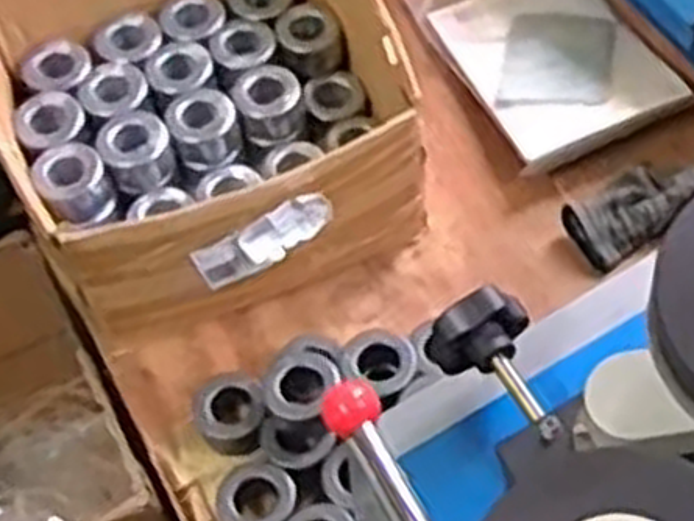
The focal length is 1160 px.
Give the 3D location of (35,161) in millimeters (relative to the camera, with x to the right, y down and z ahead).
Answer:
(-267, -85, 1052)

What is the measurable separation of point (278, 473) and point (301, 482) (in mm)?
20

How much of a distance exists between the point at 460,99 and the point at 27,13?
1.336 ft

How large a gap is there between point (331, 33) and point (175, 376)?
0.358 m

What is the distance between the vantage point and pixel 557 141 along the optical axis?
3.503ft

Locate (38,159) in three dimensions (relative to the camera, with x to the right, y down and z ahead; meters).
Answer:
(-0.264, -0.086, 1.052)

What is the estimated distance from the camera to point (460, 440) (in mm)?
748

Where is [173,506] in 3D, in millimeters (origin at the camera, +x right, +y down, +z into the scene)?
(-137, 199, 953)

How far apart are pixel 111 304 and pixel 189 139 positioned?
18.4cm

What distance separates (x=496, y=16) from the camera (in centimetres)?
118.5

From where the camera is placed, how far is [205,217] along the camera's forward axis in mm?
898

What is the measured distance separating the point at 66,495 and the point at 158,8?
48.9 centimetres

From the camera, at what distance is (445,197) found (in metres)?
1.096

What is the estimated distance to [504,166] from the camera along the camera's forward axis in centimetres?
111.9

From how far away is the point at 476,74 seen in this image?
1.140 meters

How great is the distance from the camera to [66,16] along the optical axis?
3.666ft

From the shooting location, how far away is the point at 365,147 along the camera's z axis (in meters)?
0.928
